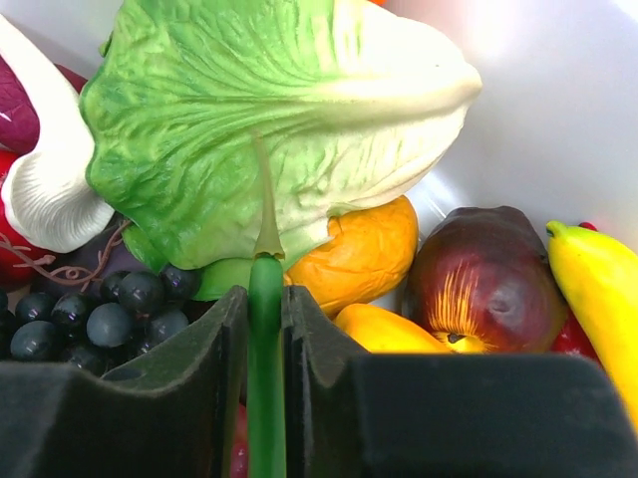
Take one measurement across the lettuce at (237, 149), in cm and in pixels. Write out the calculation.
Real size ~ 15.2 cm
Edge pixels: (95, 149), (446, 149)
Apparent size = 446 - 95 = 351 px
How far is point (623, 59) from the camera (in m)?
0.148
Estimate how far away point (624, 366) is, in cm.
18.7
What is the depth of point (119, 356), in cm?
18.2
